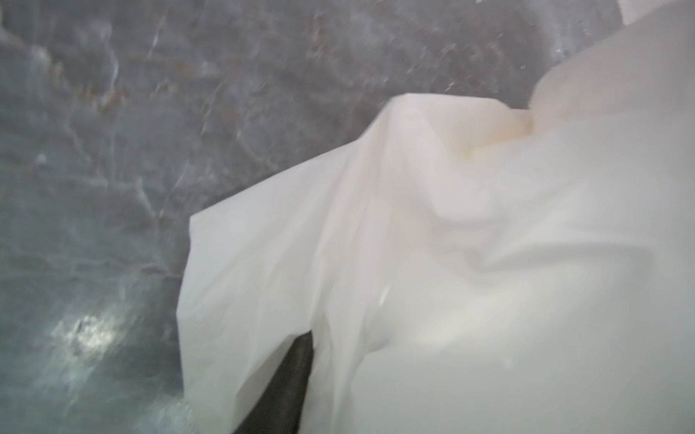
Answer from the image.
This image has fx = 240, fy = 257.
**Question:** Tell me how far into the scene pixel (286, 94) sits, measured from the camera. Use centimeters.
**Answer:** About 11.8 cm from the camera.

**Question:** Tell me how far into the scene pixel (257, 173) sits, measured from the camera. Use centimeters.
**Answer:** About 11.2 cm from the camera.

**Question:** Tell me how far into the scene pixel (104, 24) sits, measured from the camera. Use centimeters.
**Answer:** About 8.6 cm from the camera.

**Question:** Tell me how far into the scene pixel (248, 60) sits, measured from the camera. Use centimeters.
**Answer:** About 10.9 cm from the camera.

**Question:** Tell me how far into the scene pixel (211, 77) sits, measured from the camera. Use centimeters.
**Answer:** About 10.2 cm from the camera.

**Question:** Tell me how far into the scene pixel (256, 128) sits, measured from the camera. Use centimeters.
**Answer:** About 11.1 cm from the camera.

